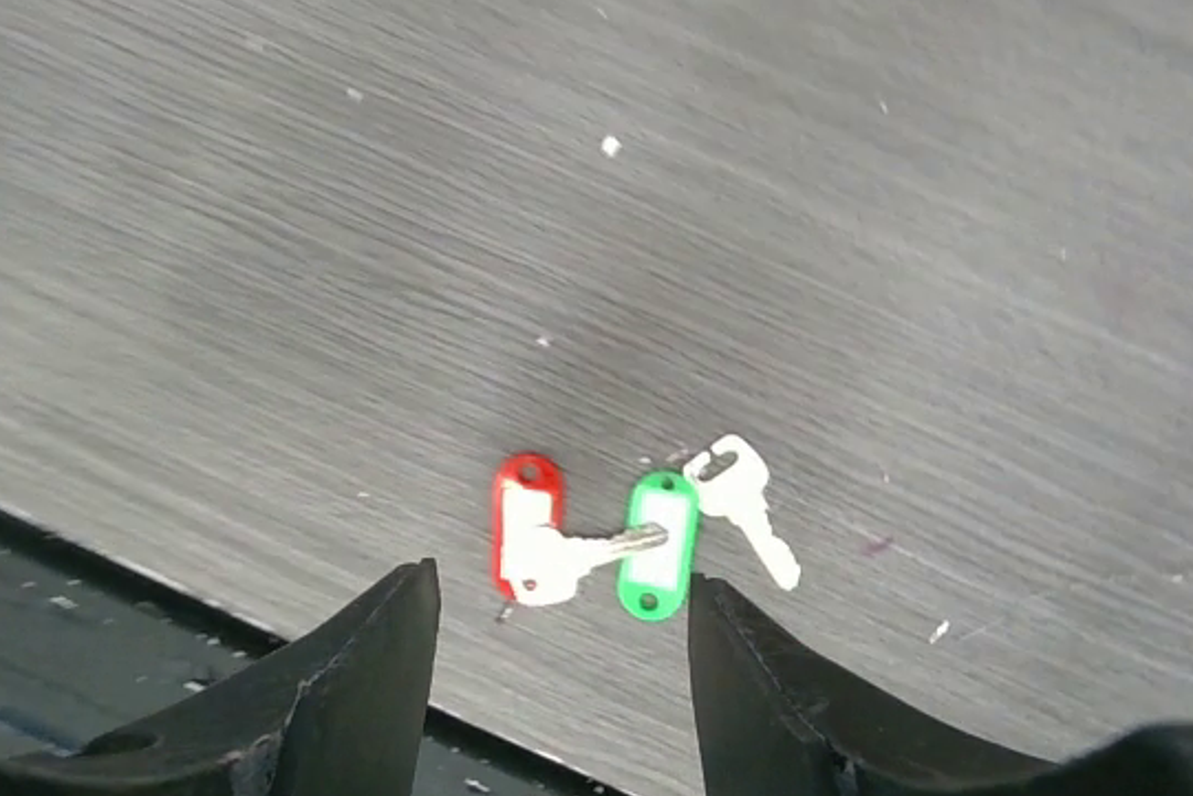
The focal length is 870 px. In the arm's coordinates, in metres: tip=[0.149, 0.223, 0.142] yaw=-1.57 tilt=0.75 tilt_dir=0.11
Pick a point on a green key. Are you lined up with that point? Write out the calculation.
Green key: at (662, 499)
Spot straight below the gripper: (606, 496)
Error right in the image ≈ 0.018 m
Error up in the image ≈ 0.000 m
Image right, in the arm's axes = (cos(yaw), sin(yaw)) = (cos(-1.57), sin(-1.57)) = (0.001, -1.000)
Image up, in the arm's axes = (-sin(yaw), cos(yaw)) = (1.000, 0.001)
Move = error right · image right + error up · image up = 0.018 · (0.001, -1.000) + 0.000 · (1.000, 0.001) = (0.000, -0.018) m
Target = tip + move = (0.149, 0.223) + (0.000, -0.018) = (0.149, 0.205) m
Length of the move = √(0.000² + (-0.018)²) = 0.018 m
Lined up (within 0.02 m)? 0.018 < 0.02, so yes
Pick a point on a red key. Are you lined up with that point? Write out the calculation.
Red key: at (530, 488)
Spot straight below the gripper: (606, 496)
Error right in the image ≈ -0.024 m
Error up in the image ≈ 0.003 m
Image right, in the arm's axes = (cos(yaw), sin(yaw)) = (cos(-1.57), sin(-1.57)) = (0.001, -1.000)
Image up, in the arm's axes = (-sin(yaw), cos(yaw)) = (1.000, 0.001)
Move = error right · image right + error up · image up = -0.024 · (0.001, -1.000) + 0.003 · (1.000, 0.001) = (0.003, 0.024) m
Target = tip + move = (0.149, 0.223) + (0.003, 0.024) = (0.152, 0.247) m
Length of the move = √(0.003² + 0.024²) = 0.024 m
Lined up (within 0.02 m)? 0.024 ≥ 0.02, so no
